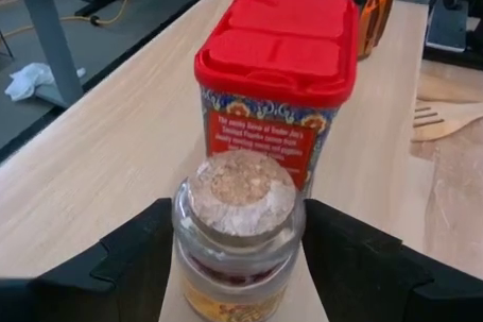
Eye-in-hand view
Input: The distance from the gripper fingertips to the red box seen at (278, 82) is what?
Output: 1.8 inches.
